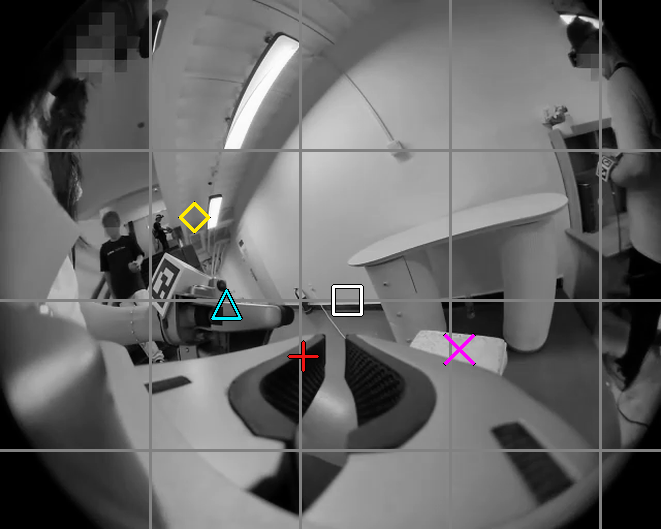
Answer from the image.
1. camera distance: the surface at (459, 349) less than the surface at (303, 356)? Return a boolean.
False
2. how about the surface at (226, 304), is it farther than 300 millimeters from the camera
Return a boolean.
False
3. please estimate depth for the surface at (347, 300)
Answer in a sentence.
The z-distance from the camera to the surface at (347, 300) is 1711 millimeters.
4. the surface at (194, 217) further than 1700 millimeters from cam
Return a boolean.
True
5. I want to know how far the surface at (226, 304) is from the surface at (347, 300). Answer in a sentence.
The Euclidean distance from the surface at (226, 304) to the surface at (347, 300) measures 1638 millimeters.
